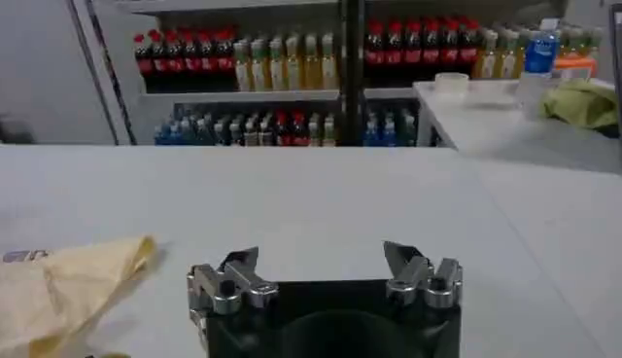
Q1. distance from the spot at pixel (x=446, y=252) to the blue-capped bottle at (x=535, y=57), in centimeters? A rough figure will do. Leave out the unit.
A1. 66

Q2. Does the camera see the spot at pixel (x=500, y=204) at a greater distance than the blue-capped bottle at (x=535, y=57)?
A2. Nope.

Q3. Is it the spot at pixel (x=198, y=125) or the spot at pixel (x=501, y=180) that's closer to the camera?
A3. spot at pixel (x=501, y=180)

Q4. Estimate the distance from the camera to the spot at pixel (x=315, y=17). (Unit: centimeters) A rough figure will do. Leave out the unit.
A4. 152

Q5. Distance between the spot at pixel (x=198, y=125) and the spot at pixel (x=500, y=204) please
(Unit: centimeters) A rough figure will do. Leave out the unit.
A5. 131

